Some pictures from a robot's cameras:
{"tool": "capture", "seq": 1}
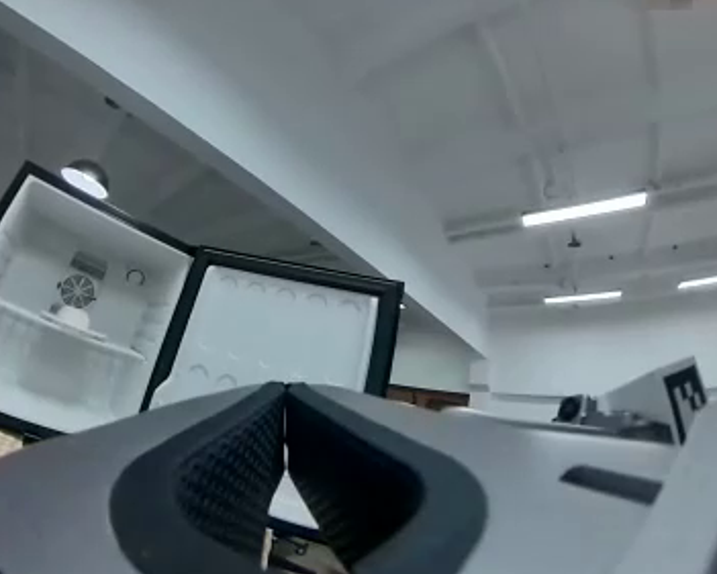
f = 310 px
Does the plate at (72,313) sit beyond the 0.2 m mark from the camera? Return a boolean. true
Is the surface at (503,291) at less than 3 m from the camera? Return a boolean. false
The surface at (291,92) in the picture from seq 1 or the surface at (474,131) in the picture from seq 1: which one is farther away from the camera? the surface at (474,131) in the picture from seq 1
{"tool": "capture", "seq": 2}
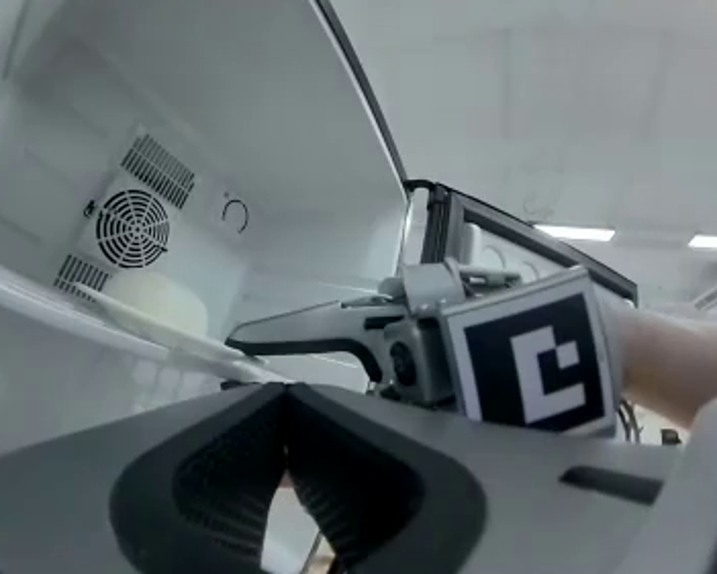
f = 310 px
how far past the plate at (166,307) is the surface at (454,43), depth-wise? approx. 2.02 m
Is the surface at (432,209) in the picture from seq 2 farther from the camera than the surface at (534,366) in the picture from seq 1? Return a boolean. false
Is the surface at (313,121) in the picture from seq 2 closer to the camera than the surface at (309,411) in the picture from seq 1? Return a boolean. false
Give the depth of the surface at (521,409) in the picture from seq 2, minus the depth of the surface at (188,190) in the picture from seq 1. -2.88 m
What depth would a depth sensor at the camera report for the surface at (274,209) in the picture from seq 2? approx. 0.40 m
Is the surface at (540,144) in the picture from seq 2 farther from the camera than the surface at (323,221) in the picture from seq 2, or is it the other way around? the surface at (540,144) in the picture from seq 2
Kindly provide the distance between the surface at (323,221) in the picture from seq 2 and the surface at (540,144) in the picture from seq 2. approx. 3.58 m
